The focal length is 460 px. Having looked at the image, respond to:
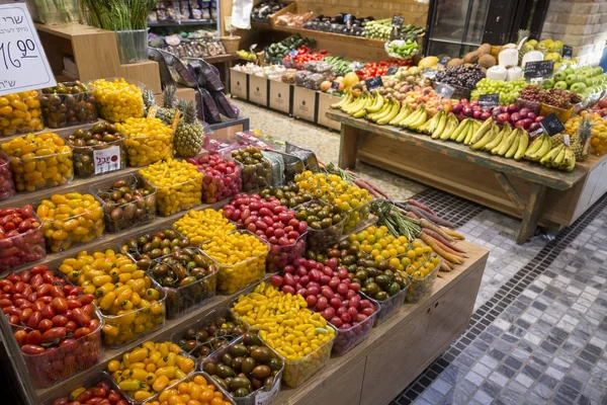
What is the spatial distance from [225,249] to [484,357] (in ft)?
6.02

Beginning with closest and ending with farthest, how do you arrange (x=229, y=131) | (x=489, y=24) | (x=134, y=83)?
1. (x=134, y=83)
2. (x=229, y=131)
3. (x=489, y=24)

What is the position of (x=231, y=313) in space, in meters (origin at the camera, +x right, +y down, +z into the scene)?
(-0.32, 0.49, 2.04)

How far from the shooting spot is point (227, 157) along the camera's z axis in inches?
113

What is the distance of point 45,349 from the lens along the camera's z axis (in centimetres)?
156

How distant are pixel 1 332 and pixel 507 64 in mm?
5439

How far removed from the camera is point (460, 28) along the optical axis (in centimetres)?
622

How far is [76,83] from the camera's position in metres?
2.64

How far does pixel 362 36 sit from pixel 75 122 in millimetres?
5283

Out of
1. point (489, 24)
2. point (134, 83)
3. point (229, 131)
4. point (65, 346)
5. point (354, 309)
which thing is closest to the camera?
point (65, 346)

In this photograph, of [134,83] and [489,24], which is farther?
[489,24]

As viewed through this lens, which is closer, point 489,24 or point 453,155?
point 453,155

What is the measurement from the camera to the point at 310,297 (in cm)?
212

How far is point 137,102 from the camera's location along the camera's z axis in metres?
2.72

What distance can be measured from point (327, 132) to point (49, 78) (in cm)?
520

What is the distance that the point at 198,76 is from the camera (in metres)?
3.97

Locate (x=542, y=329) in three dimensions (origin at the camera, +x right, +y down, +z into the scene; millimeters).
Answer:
(1630, 865, 3145)

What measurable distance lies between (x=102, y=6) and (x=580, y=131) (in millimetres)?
3888

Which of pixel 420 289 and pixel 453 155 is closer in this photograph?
pixel 420 289

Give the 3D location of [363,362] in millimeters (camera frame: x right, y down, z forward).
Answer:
(275, 732, 2107)

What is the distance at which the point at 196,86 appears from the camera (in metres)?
3.91

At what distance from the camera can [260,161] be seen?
2.82 meters

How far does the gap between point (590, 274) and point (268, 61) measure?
623cm
